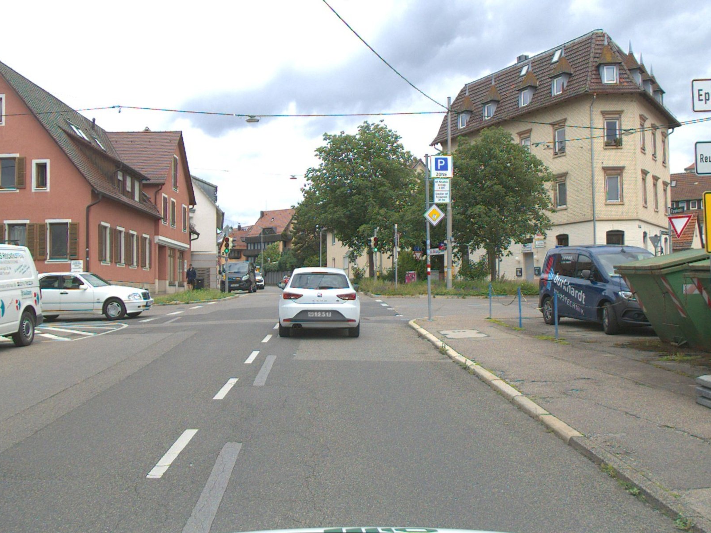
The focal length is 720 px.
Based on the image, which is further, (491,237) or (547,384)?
(491,237)

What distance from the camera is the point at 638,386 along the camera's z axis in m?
8.46

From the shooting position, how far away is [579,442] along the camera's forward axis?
20.5 feet

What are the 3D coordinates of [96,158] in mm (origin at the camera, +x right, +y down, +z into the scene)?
(-12124, -4822, 33394)

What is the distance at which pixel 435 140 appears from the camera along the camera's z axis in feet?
188

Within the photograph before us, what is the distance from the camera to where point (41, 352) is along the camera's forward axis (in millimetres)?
13029

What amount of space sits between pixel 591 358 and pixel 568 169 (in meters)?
36.7

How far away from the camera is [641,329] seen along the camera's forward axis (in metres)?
15.0

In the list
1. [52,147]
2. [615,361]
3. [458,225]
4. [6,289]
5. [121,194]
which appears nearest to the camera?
[615,361]

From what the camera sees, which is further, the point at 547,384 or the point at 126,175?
the point at 126,175

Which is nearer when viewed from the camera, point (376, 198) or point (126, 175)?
point (126, 175)

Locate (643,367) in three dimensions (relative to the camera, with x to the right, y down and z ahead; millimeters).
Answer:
(3894, 1305, 9785)

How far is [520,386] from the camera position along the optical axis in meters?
8.86

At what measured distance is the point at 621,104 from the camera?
44083mm

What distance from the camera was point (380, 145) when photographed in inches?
1830

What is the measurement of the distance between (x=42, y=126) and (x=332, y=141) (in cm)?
2050

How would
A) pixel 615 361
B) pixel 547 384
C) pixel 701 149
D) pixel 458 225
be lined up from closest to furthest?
1. pixel 701 149
2. pixel 547 384
3. pixel 615 361
4. pixel 458 225

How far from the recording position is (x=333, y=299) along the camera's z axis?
14408 millimetres

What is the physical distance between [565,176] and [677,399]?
39958mm

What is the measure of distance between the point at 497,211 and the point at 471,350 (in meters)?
25.9

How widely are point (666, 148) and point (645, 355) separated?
147 ft

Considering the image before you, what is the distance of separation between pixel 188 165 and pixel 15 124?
15.6 m

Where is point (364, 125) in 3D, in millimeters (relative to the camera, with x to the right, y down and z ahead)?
(592, -9089, 48436)
